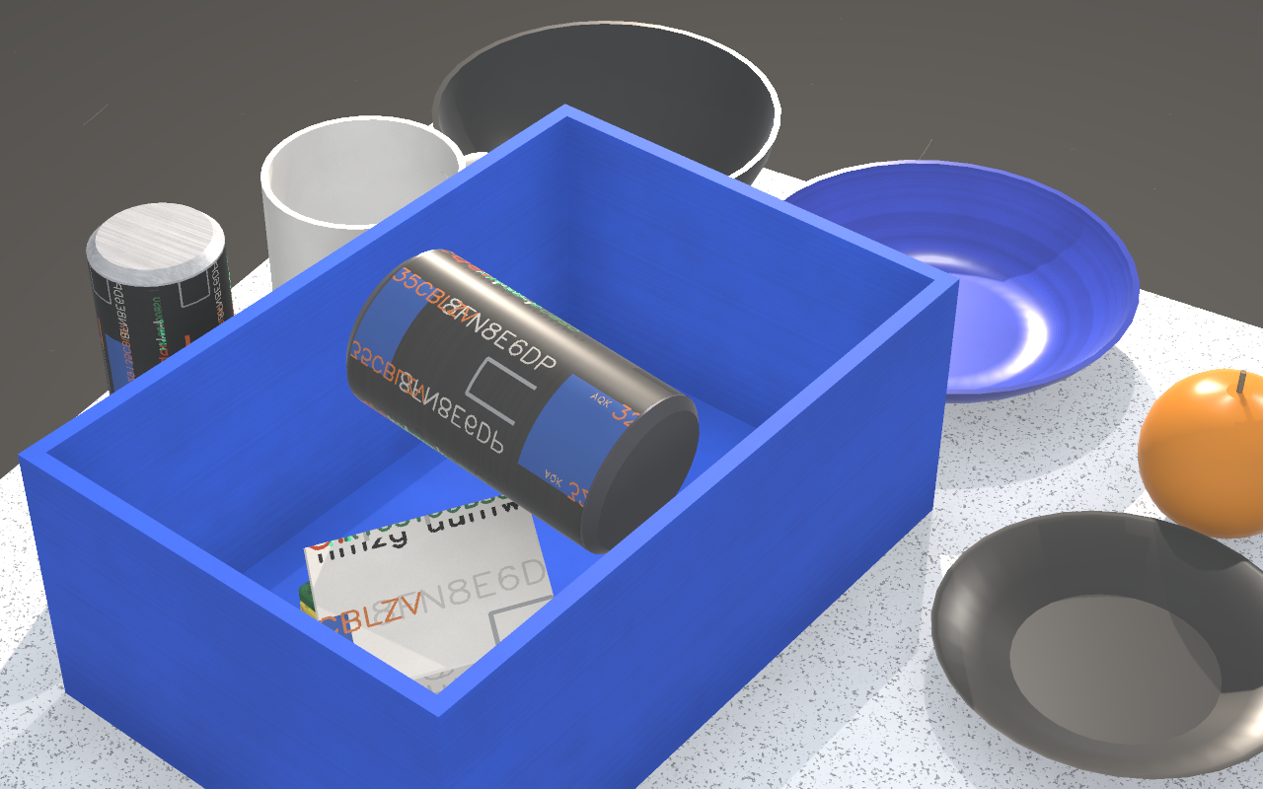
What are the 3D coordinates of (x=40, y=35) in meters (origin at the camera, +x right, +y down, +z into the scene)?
(-0.659, -0.400, 2.671)

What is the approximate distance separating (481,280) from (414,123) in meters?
0.17

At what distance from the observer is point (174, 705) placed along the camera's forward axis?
863mm

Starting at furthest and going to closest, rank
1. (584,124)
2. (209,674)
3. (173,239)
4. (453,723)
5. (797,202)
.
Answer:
(797,202) → (584,124) → (173,239) → (209,674) → (453,723)

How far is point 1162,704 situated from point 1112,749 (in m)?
0.04

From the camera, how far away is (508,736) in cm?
78.8

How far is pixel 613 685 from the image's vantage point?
0.83 metres

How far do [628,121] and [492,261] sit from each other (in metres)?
0.22

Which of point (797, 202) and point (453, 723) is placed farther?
point (797, 202)

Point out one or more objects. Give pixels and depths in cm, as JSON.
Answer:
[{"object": "box", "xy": [432, 587], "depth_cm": 87.0}, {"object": "plate", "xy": [1108, 643], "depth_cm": 93.8}]

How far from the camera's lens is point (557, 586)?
96.2 centimetres

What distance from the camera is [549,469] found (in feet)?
2.76

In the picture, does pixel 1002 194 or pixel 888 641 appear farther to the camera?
pixel 1002 194

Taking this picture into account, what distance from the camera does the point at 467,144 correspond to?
3.827 feet

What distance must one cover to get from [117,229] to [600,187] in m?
0.21

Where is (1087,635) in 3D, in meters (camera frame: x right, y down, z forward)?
(0.179, 0.095, 0.941)

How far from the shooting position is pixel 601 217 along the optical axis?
3.402 feet

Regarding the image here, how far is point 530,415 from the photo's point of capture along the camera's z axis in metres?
0.84
